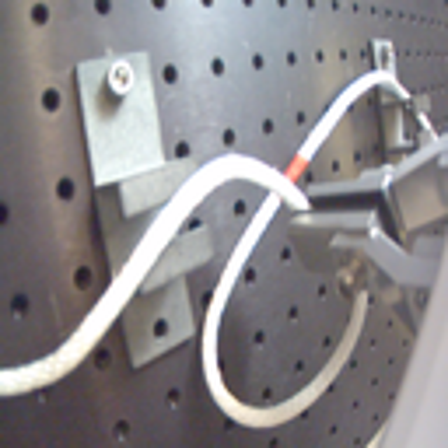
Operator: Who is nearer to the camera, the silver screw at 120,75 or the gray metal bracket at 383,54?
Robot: the silver screw
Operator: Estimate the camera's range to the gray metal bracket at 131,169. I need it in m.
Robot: approximately 0.132 m
